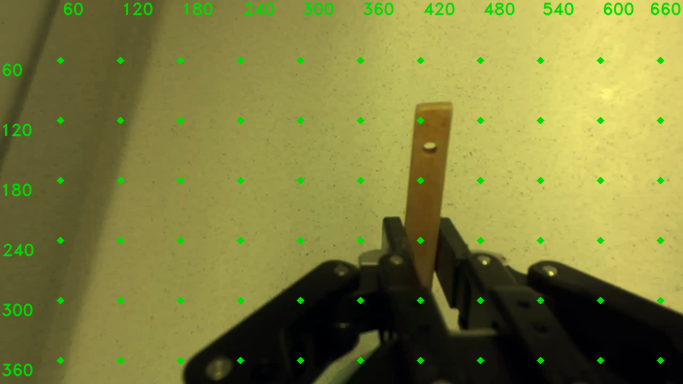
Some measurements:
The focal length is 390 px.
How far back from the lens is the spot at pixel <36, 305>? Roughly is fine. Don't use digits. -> Eighteen inches
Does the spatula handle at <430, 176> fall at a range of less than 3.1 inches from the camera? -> No
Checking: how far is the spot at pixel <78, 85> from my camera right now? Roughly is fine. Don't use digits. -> Nineteen inches
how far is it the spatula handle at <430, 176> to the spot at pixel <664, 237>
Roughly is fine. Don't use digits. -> Ten inches
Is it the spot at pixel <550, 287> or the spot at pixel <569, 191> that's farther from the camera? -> The spot at pixel <569, 191>
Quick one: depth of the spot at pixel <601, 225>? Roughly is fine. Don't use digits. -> Twelve inches
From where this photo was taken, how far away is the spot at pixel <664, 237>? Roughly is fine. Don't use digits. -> Eleven inches
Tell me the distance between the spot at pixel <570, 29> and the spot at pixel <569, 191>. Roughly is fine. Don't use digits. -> Six inches
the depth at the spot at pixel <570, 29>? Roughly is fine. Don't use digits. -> Fourteen inches
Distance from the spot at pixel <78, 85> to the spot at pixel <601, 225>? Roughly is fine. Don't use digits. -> Twenty-three inches
